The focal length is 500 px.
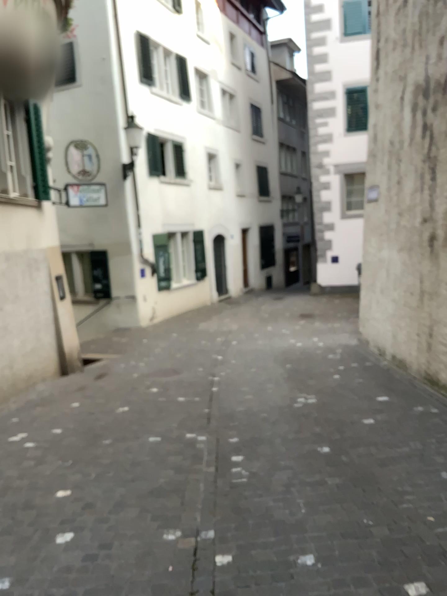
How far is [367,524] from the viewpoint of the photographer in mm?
2738

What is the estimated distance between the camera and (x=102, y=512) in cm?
311

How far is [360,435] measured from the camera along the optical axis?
421cm

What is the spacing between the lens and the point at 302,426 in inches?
181

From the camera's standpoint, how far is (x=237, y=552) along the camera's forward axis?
8.45 feet

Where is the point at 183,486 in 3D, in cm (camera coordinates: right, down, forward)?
(-27, 135, 346)

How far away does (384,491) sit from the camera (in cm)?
313

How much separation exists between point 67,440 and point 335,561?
2.94 m

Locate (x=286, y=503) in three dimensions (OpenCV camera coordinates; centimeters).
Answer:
(39, 130, 309)

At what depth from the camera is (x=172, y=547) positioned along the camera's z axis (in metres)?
2.67

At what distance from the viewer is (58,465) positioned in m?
3.95

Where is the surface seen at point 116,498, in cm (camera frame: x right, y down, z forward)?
(-70, 137, 331)

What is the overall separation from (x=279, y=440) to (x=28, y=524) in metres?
2.09

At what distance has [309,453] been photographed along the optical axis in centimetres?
389
